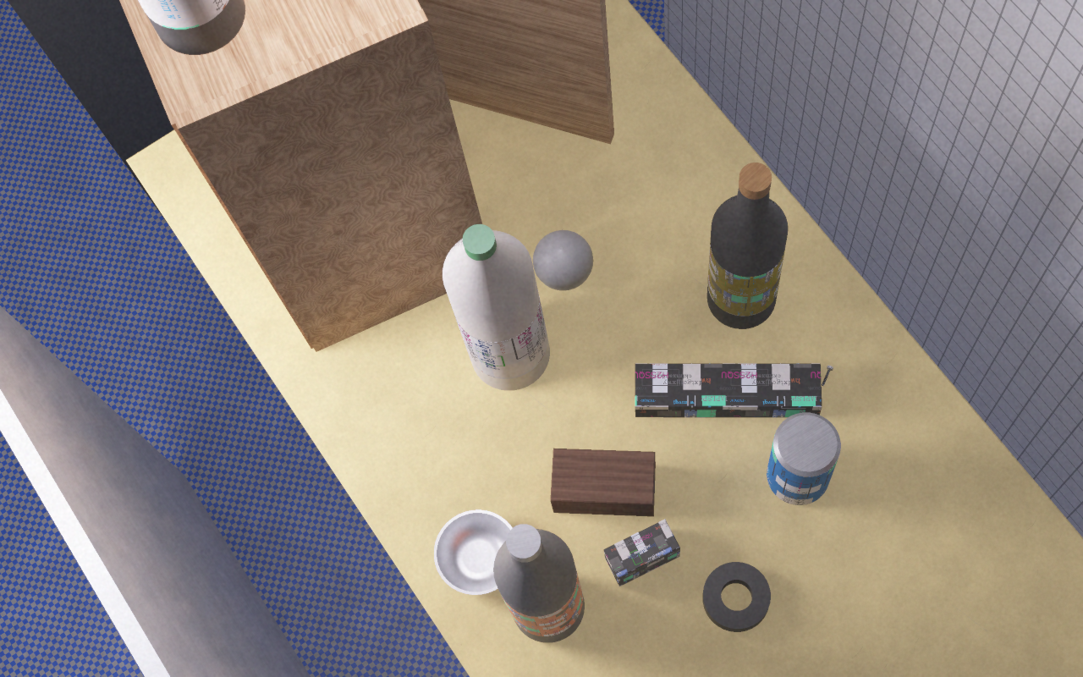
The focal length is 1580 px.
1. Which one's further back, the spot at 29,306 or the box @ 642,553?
spot at 29,306
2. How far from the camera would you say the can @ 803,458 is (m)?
1.55
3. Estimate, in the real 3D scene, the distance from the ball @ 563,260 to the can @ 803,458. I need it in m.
0.35
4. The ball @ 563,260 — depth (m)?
1.71
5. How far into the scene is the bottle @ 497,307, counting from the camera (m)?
1.51
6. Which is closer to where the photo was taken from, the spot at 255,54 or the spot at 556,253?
spot at 255,54
